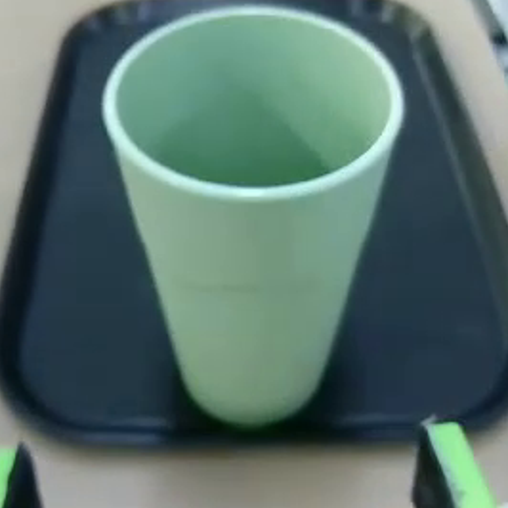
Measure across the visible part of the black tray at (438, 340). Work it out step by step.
True span ≈ 26.3 cm
Edges: (15, 224), (502, 214)
Apparent span = √((502 - 15)² + (224 - 214)²) = 487 px
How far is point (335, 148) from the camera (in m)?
0.241
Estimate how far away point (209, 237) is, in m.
0.185
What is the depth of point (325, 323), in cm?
23.8
